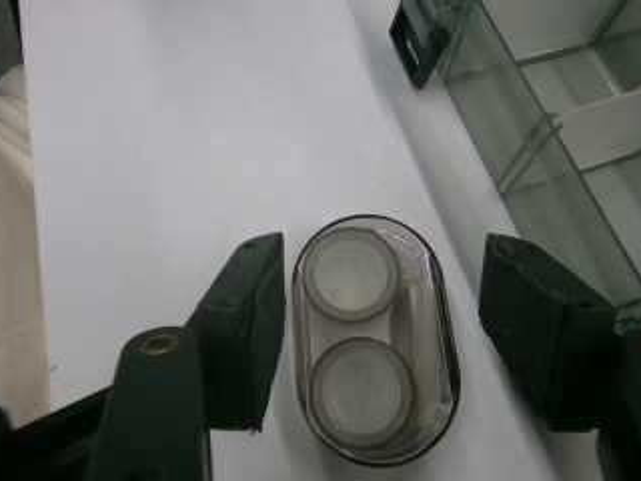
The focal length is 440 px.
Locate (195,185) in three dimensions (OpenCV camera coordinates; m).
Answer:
(-0.041, -0.018, 0.147)

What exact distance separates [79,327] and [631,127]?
172 mm

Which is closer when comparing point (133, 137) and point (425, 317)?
point (425, 317)

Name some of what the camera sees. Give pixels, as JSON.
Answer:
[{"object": "small oval clear case", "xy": [373, 341]}]

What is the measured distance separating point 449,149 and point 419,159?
0.038ft

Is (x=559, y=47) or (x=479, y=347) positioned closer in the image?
(x=479, y=347)

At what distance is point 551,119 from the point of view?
0.104 m

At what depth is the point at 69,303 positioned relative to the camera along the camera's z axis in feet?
0.440

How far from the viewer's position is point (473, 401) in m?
0.120

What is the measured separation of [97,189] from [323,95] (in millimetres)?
84

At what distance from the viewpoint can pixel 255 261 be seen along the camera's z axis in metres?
0.092

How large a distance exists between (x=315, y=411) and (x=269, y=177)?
7.7 cm

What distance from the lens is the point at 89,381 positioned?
0.414 ft

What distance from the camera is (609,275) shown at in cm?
9.5

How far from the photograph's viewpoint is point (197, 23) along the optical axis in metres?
0.172

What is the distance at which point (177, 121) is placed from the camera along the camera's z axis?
156 millimetres

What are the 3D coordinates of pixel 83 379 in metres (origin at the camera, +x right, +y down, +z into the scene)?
(-0.067, 0.039, 0.126)
